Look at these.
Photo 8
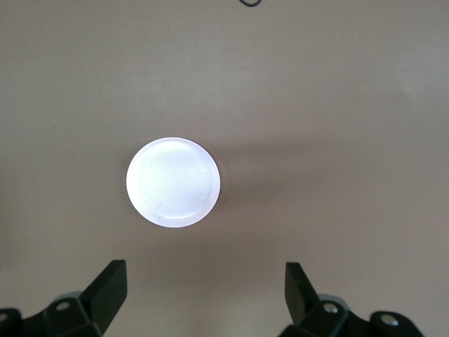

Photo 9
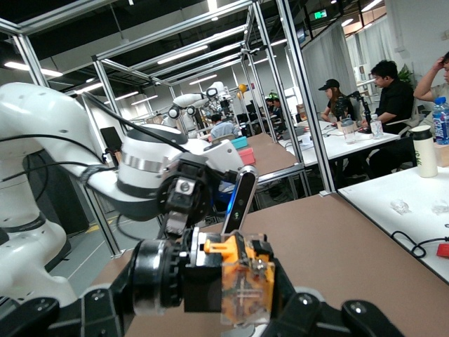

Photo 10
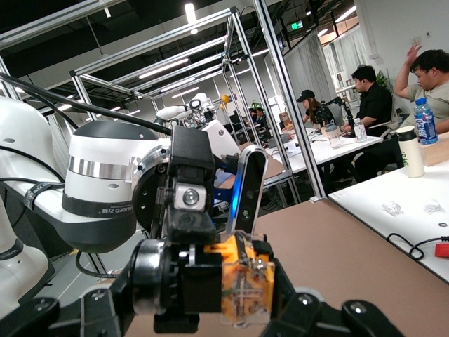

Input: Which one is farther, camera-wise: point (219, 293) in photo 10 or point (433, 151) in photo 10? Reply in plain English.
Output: Ranking point (219, 293) in photo 10 and point (433, 151) in photo 10 by depth, the farther comes out as point (433, 151) in photo 10.
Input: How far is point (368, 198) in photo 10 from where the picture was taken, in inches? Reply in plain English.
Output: In camera coordinates, point (368, 198) in photo 10 has a depth of 47 inches.
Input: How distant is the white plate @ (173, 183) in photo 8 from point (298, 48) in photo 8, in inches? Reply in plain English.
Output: From point (298, 48) in photo 8 to the white plate @ (173, 183) in photo 8 it is 14 inches.
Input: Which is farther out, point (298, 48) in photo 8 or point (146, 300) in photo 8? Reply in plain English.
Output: Between point (298, 48) in photo 8 and point (146, 300) in photo 8, the one lying at greater depth is point (146, 300) in photo 8.
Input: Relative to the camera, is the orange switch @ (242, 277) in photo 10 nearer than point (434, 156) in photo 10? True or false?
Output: true
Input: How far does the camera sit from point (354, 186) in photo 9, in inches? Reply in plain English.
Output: Measured from the camera, point (354, 186) in photo 9 is 53 inches away.
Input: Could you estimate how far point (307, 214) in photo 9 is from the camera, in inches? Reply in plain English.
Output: In camera coordinates, point (307, 214) in photo 9 has a depth of 48 inches.
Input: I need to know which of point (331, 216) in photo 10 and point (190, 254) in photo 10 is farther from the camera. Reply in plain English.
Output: Of the pair point (331, 216) in photo 10 and point (190, 254) in photo 10, the one farther out is point (331, 216) in photo 10.
